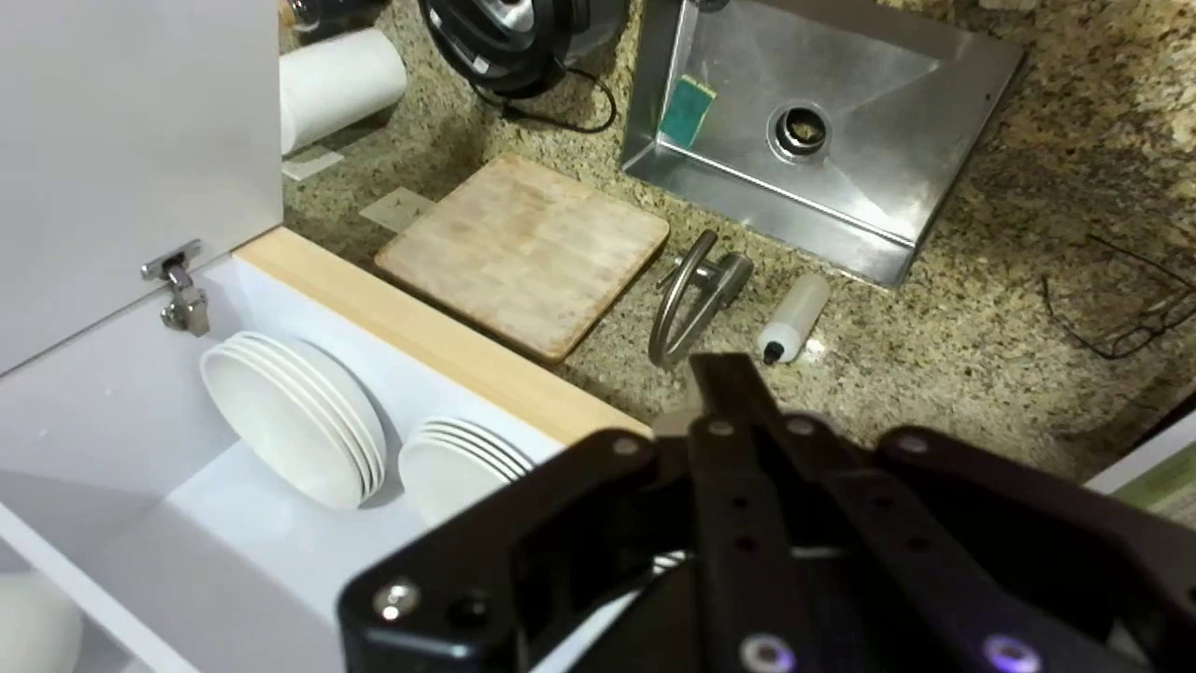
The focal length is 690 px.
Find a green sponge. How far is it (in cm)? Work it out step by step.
Position in the image: (691, 99)
Edges: (672, 139), (699, 84)
Size in pixels = sqrt((699 - 672)^2 + (139 - 84)^2) = 61 px
Physical size ≈ 11.0 cm
Distance = focal length * physical size / size in pixels = 690 * 11.0 / 61 = 124.4 cm
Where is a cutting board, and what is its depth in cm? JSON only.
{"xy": [529, 249], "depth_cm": 114.4}
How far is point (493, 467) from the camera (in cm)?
64.2
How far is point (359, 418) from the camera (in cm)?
69.5
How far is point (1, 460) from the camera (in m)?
0.640
